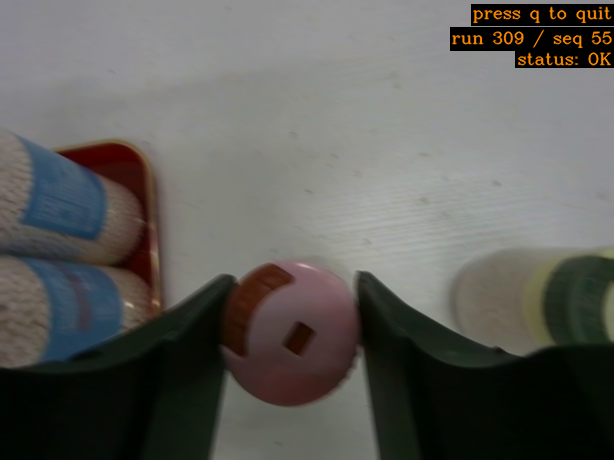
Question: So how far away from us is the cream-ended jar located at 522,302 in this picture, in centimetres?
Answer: 14.7 cm

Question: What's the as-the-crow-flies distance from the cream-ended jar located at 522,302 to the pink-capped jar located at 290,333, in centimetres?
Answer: 9.5 cm

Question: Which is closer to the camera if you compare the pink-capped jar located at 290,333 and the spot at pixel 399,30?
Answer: the pink-capped jar located at 290,333

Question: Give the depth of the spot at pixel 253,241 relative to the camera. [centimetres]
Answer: 24.1 cm

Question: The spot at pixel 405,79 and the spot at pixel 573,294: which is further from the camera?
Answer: the spot at pixel 405,79

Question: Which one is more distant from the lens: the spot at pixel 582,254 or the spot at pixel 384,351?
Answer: the spot at pixel 582,254

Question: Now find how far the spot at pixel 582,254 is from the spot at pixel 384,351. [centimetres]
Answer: 8.2 cm

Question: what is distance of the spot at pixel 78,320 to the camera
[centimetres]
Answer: 16.7 cm

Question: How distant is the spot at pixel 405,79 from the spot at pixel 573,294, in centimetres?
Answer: 17.8 cm

